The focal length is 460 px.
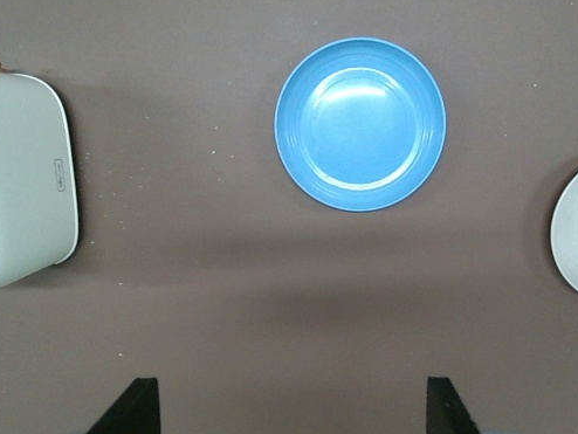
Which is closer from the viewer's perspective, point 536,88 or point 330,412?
point 536,88

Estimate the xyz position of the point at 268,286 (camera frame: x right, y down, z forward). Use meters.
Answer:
(-0.025, 0.089, 0.591)

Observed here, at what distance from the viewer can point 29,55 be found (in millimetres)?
565

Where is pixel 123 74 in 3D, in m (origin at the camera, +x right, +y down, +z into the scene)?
(-0.198, -0.172, 0.558)

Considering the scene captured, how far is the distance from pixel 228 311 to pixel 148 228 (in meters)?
0.149

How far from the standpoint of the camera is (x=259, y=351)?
0.610 m

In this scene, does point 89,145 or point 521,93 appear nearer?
point 521,93

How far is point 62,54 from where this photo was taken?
0.561 meters

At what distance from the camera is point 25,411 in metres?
0.660

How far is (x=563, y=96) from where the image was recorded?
512 millimetres

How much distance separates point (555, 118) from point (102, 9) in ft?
1.814

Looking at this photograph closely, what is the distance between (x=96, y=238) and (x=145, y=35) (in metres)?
0.260

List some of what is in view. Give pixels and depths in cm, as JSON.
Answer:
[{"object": "blue plate", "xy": [360, 124], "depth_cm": 53.7}, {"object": "white toaster", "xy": [4, 199], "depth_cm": 45.7}]

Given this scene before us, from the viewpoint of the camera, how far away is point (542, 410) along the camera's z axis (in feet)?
1.927

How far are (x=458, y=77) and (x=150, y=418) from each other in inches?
19.75

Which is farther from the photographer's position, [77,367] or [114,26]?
[77,367]

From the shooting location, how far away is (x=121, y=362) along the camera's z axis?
632 mm

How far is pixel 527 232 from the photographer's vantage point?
1.787ft
